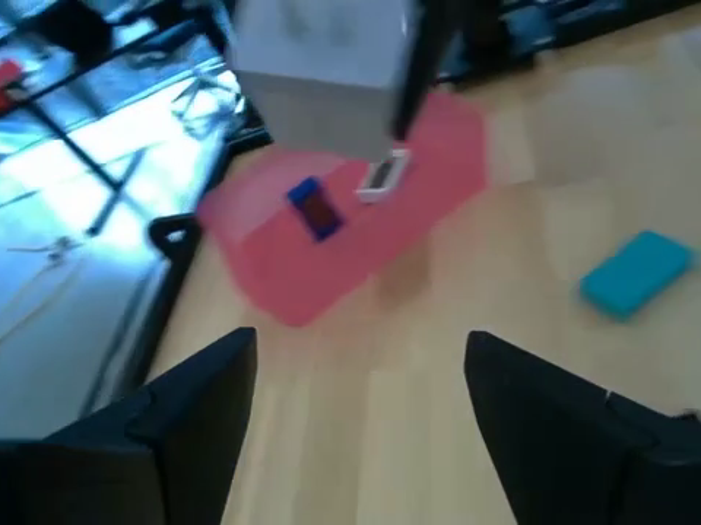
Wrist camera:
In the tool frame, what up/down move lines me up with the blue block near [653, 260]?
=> 1.7 inches down
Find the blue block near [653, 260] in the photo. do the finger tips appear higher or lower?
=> lower
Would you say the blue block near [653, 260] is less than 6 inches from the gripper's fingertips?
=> no
